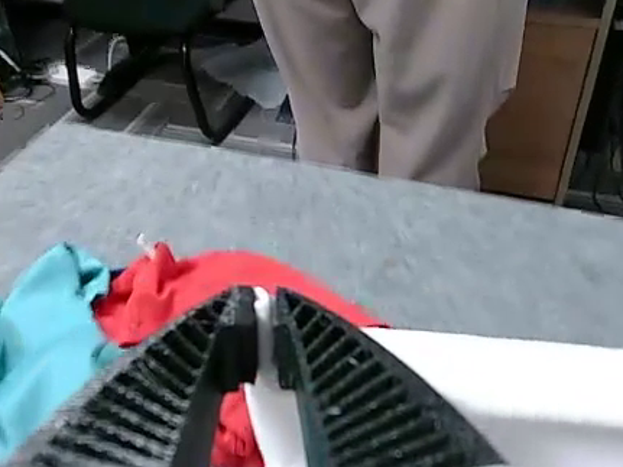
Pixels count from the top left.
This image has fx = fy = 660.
How far does the teal shirt located at (16, 363) lie from the point of view of this shot? -> 0.405 meters or so.
Let me know the depth of the spot at (109, 177). -> About 0.606 meters.
From the camera, how far is the spot at (3, 142)? -> The camera is 1.823 meters from the spot at (3, 142).
distance camera the spot at (83, 162) -> I'd estimate 0.625 meters.
